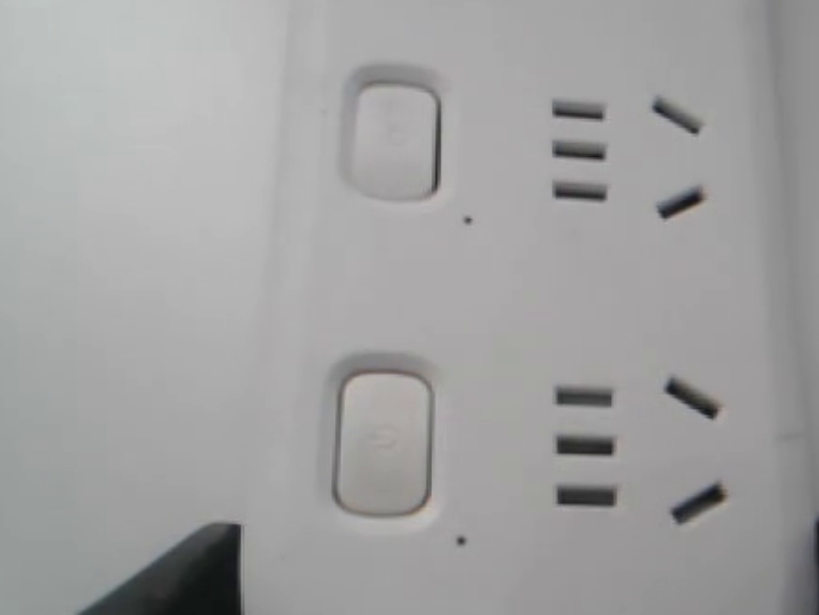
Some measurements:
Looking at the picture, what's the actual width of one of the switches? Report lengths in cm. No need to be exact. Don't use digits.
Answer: one centimetre
